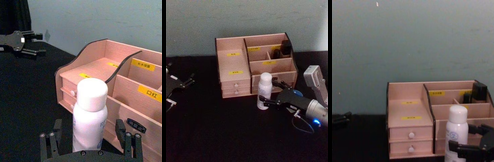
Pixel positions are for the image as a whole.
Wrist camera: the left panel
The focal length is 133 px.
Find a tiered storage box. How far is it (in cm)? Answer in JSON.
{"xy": [87, 67], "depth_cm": 34.1}
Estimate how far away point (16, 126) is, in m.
0.276
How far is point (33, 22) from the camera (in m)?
0.906
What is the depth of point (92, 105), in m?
0.146
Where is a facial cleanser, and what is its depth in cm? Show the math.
Position in the image: (90, 118)
Endpoints: (73, 114), (107, 115)
Size in the image = √((107 - 73)² + (115 - 114)²) = 34 px
Actual size ≈ 4.2 cm
Distance from the camera = focal length × actual size / size in the image = 133 × 4.2 / 34 = 16.4 cm
